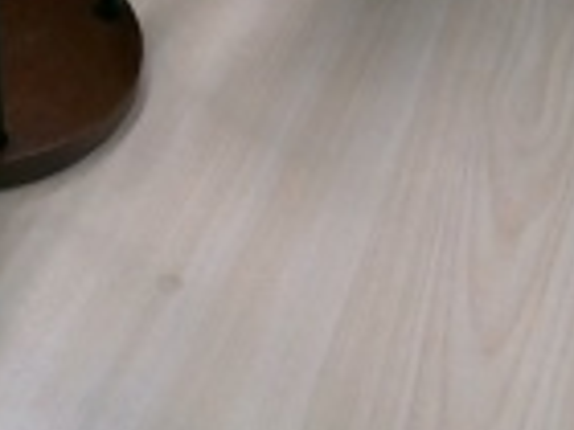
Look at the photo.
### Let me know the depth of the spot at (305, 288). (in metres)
0.228 metres

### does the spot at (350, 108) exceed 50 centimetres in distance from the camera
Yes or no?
No

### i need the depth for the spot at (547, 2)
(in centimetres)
34.6 centimetres

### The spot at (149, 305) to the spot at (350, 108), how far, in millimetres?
101 millimetres

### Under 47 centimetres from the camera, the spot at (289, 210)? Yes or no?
Yes

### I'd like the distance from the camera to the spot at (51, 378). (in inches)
7.6 inches

